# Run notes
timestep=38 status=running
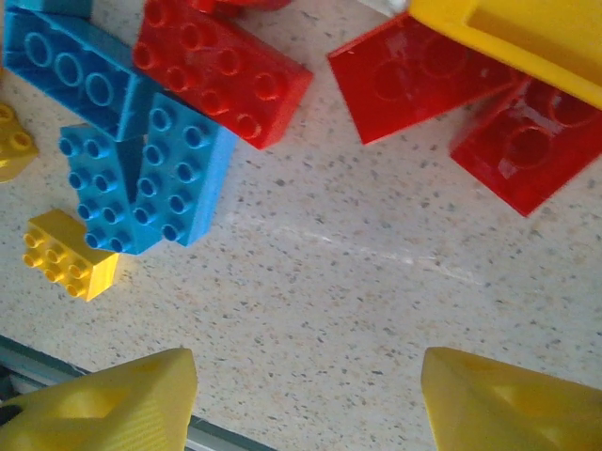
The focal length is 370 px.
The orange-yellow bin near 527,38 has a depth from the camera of 0.09 metres.
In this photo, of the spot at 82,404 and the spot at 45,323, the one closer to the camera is the spot at 82,404.
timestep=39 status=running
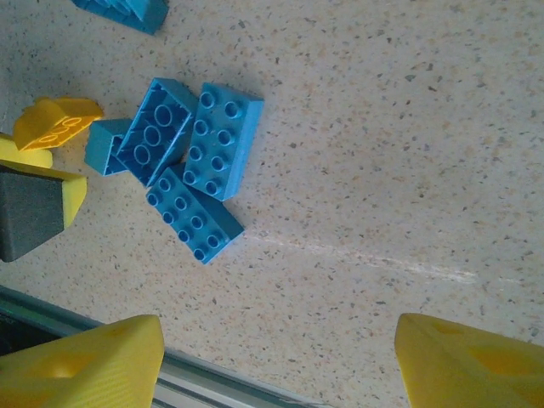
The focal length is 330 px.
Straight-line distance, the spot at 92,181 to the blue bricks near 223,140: 0.15 metres.
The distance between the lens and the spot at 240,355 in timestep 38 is 0.22 metres.
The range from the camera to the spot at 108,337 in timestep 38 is 0.26 metres.
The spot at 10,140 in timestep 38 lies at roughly 0.19 metres from the camera.
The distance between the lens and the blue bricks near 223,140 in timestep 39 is 0.19 metres.
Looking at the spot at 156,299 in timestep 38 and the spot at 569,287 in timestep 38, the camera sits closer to the spot at 569,287 in timestep 38.
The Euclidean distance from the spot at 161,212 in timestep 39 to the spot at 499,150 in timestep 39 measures 0.20 metres.
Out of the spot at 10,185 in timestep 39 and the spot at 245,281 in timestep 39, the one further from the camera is the spot at 245,281 in timestep 39.
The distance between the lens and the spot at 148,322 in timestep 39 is 0.08 metres.
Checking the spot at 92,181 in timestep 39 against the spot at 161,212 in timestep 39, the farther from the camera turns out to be the spot at 92,181 in timestep 39.
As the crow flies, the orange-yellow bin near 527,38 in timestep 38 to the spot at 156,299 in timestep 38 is 0.22 metres.
